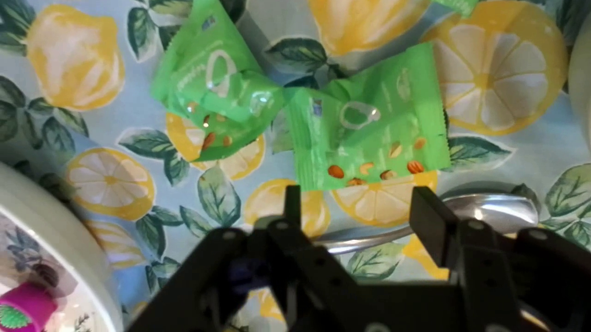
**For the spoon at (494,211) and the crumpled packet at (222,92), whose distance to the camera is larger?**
the spoon

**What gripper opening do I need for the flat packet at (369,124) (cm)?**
~9.0 centimetres

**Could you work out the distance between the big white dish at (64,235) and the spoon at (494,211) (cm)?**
~30.5 centimetres

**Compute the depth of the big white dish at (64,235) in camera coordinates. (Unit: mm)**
~252 millimetres

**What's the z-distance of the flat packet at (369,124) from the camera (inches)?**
~7.8 inches

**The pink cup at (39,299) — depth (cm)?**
~36.1 centimetres

